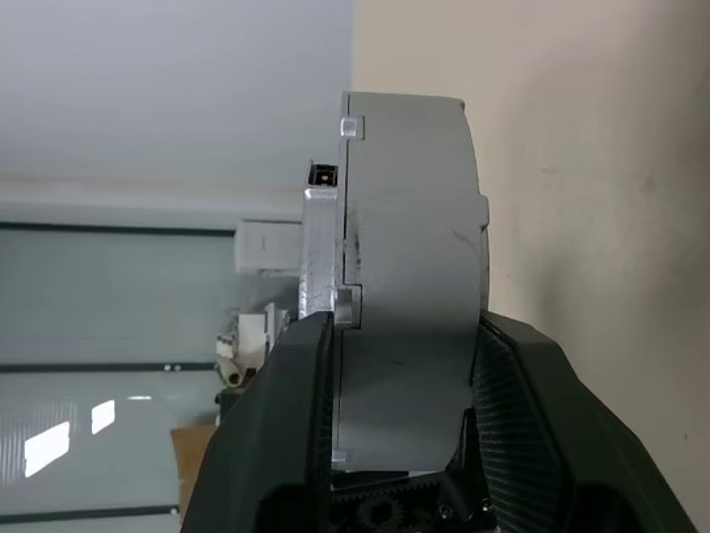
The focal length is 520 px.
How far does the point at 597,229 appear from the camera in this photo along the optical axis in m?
0.209

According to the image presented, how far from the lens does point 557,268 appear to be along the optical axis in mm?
236

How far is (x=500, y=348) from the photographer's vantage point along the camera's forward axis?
0.258 feet

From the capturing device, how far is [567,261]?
22.8cm

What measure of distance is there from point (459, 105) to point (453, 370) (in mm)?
57

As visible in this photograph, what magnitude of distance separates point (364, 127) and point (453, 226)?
2.9cm

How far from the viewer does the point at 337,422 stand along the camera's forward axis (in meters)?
0.097

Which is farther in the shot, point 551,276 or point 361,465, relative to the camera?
point 551,276

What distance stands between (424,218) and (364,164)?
0.052 feet

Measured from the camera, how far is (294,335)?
3.13 inches

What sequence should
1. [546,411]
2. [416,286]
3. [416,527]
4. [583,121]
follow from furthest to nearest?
[583,121] → [416,527] → [416,286] → [546,411]

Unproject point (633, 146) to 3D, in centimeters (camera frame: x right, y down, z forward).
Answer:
(10.0, -4.3, 18.9)

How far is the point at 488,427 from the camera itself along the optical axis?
3.27 inches

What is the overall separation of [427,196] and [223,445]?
54 mm

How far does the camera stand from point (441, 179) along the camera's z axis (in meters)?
0.096

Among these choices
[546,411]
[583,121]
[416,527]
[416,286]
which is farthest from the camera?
[583,121]

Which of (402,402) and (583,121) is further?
(583,121)

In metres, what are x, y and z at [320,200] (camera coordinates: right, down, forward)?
(-0.007, -0.014, 0.110)

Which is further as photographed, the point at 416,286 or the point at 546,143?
the point at 546,143

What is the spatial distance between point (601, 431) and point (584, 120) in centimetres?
18.1

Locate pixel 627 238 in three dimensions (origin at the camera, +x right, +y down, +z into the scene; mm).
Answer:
(101, -10, 193)

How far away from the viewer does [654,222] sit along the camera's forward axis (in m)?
0.181

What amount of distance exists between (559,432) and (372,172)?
0.177 ft
